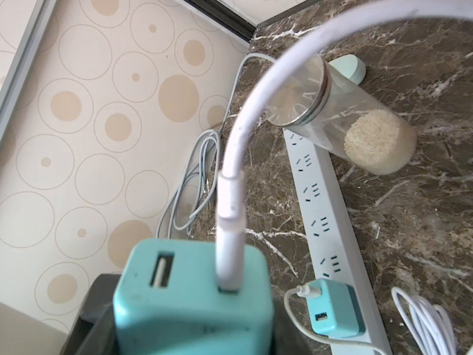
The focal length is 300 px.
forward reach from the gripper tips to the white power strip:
18.5 cm
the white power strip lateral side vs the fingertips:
Right
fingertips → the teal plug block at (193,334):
2.7 cm
